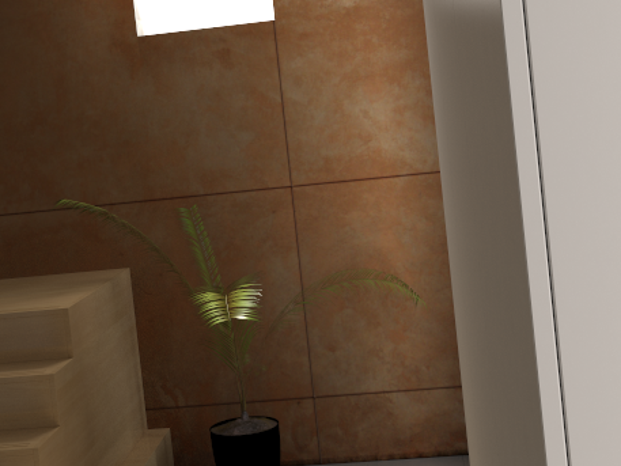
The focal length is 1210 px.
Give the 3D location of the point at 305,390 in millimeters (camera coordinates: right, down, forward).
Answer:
(-27, 679, 5265)

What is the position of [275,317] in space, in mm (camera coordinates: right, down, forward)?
(-155, 362, 5235)

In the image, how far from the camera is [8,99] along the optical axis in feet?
17.1

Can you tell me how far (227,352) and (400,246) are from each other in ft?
2.92

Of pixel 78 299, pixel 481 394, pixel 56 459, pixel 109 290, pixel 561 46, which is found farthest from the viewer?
pixel 109 290

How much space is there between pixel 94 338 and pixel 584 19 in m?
3.69

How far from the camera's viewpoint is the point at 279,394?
17.3 feet

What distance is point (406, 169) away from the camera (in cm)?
512

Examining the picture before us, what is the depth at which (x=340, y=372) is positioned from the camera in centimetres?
524

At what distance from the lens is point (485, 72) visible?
1.37 m

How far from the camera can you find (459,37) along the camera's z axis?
5.93ft

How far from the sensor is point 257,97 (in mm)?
5134

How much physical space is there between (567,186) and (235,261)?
413 centimetres

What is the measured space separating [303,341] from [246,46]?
1292 millimetres

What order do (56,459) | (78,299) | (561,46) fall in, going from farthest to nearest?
(78,299)
(56,459)
(561,46)

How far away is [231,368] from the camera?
4.87m

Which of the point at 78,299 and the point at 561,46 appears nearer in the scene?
the point at 561,46

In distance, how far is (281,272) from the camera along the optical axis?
17.1 ft

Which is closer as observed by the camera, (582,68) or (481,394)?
(582,68)

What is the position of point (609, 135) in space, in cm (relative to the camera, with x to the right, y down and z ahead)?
(27, -9, 112)

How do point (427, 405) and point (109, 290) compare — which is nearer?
point (109, 290)

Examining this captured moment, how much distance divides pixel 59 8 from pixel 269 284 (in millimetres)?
1510

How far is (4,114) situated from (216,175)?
981 millimetres
